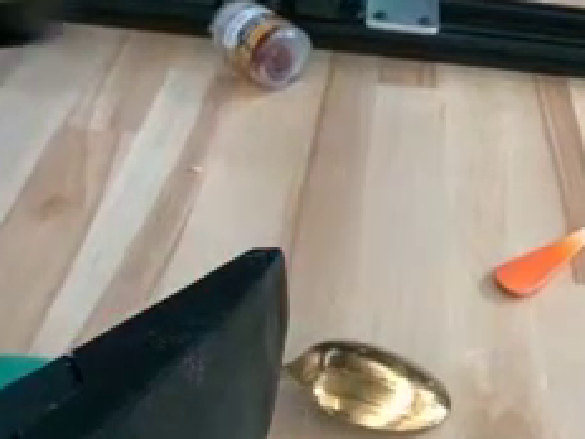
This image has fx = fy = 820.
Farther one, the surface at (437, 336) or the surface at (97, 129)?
the surface at (97, 129)
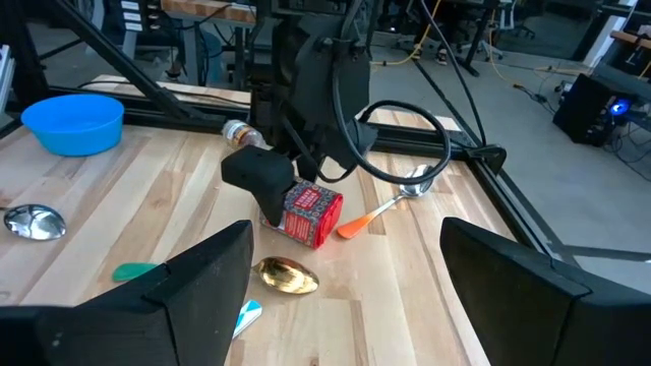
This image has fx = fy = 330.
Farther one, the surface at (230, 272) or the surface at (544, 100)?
the surface at (544, 100)
